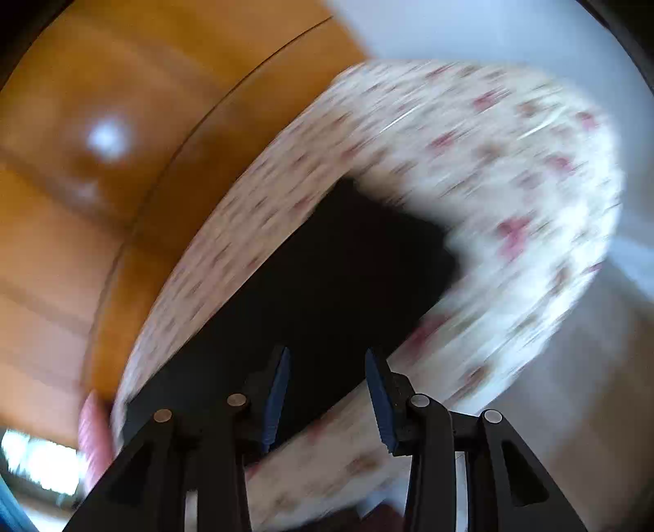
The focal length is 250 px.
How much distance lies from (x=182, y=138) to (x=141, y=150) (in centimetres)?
10.1

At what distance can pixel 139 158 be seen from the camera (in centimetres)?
39.4

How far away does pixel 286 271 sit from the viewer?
0.841ft

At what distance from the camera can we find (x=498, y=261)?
136 mm

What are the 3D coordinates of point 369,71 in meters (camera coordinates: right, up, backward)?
(0.086, 0.410, -0.354)

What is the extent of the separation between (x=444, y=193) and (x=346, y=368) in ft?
0.510

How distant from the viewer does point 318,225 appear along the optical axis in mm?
256

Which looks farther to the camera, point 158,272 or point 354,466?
point 158,272

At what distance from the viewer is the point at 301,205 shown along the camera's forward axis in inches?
11.53

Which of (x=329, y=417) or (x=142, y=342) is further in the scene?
(x=142, y=342)

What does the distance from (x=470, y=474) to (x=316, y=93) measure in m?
0.681

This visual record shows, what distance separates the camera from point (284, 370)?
0.099 m

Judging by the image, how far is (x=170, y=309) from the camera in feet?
1.440

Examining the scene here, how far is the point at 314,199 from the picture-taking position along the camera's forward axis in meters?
0.281

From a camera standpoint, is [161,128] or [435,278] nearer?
[435,278]

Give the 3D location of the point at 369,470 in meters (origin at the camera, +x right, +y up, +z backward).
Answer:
(0.029, -0.122, -0.129)

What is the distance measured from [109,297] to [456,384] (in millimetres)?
806

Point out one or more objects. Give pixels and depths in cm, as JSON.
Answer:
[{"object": "dark strip", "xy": [327, 287], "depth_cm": 21.4}]
